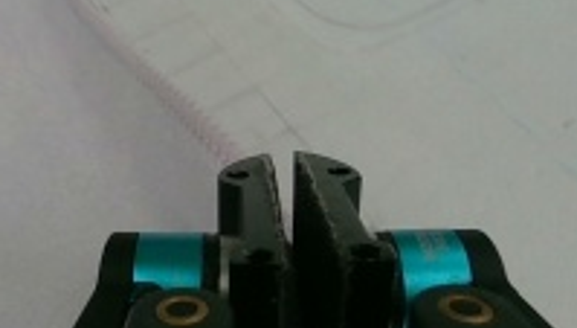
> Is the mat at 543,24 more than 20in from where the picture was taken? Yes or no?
No.
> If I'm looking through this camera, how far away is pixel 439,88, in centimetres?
Depth: 21cm.
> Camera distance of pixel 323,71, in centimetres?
21cm or so.
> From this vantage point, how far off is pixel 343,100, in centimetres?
The depth is 20cm.
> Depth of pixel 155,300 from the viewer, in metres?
The depth is 0.07m.
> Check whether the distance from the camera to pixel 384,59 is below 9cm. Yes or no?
No.
